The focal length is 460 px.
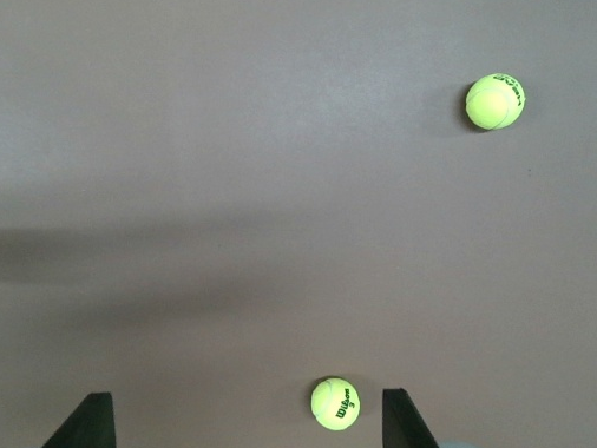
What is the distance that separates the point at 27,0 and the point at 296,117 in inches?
14.63

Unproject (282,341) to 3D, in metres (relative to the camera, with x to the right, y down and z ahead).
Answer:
(-0.023, 0.168, 0.652)

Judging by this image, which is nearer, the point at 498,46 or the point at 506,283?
the point at 498,46

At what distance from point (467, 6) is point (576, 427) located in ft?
2.031

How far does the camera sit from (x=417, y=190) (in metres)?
0.617

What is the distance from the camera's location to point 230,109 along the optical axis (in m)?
0.593

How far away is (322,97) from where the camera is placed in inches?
23.34

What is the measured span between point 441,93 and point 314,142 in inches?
6.86

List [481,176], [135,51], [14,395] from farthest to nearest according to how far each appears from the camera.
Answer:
1. [14,395]
2. [481,176]
3. [135,51]

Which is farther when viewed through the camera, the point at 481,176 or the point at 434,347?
the point at 434,347

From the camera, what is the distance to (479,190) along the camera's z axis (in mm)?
620

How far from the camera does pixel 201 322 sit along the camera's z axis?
25.39 inches

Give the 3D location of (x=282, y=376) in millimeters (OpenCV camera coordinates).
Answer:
(-24, 223, 662)

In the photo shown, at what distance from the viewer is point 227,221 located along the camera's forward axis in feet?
2.032

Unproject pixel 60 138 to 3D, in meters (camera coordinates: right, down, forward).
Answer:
(-0.317, -0.114, 0.594)

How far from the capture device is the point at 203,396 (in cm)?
66.5

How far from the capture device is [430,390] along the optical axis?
672 millimetres

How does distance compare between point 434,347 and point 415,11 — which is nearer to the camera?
point 415,11

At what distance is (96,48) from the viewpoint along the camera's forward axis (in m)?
0.575

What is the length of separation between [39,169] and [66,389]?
1.073ft

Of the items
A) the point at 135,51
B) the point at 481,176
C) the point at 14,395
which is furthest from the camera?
the point at 14,395

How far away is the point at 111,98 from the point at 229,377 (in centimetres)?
42.2

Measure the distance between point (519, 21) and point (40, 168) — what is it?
2.131ft
